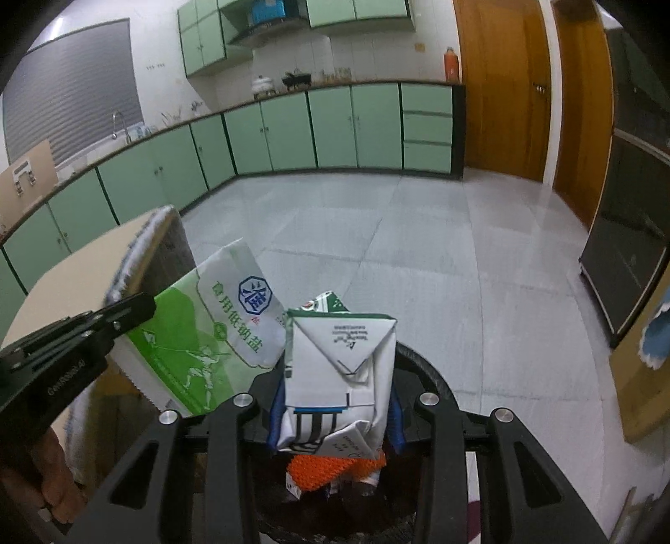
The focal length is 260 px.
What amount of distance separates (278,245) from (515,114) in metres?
2.38

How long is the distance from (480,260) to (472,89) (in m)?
1.81

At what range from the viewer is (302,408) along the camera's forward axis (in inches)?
3.08

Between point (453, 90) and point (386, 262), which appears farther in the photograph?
point (453, 90)

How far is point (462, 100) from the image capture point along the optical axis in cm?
128.9

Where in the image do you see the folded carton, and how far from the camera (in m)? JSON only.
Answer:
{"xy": [341, 368], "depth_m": 0.084}

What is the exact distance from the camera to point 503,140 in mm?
1730

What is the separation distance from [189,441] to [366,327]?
0.242 feet

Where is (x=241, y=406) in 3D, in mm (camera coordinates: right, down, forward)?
(-31, 39, 73)

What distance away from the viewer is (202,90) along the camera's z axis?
2036 millimetres

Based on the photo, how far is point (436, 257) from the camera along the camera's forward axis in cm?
104.5

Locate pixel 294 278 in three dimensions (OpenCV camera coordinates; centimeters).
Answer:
(-17.0, -2.6, 103.9)

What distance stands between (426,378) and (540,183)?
8.769 feet

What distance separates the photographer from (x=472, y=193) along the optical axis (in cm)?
156.2

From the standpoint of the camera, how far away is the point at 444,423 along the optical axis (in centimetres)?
6.4

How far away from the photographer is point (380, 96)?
4.868ft

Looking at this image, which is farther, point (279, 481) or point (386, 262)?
point (386, 262)

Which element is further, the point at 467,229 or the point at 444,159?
the point at 444,159
